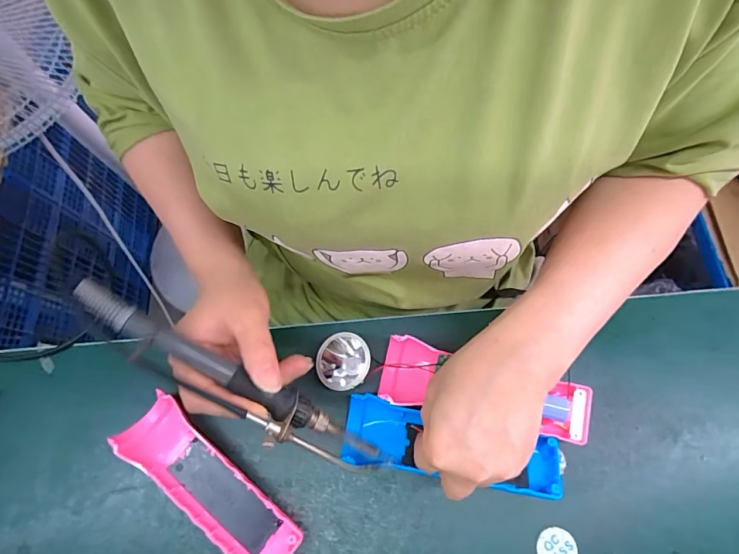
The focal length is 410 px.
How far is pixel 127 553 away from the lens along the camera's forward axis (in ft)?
1.00

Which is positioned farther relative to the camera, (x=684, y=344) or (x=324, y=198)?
(x=684, y=344)

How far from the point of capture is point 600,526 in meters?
0.30

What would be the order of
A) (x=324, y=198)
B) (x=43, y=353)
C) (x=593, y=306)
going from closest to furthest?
(x=324, y=198) < (x=593, y=306) < (x=43, y=353)

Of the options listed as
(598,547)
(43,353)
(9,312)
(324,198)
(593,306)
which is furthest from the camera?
(9,312)

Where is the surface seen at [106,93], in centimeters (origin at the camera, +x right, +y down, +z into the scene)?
(-20.3, -14.2, 32.1)

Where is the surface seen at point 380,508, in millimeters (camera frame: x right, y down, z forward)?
(8, 172, 309)

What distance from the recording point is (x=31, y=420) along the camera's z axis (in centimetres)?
34.6

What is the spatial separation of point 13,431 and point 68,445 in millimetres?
50

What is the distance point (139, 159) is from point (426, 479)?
339 mm

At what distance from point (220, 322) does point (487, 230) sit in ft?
0.56

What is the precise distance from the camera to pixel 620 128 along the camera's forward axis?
0.685 feet

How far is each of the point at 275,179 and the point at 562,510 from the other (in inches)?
11.96

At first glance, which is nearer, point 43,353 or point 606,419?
point 606,419

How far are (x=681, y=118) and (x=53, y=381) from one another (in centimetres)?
50.4

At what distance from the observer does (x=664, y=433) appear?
0.32 m

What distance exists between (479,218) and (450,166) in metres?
0.03

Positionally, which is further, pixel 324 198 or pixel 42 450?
pixel 42 450

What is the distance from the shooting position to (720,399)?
1.064 feet

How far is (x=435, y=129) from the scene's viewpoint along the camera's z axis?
0.20 metres

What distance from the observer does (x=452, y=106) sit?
0.622 feet

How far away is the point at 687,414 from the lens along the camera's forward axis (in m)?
0.32

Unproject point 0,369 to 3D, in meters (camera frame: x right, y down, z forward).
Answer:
(-0.321, 0.081, 0.361)
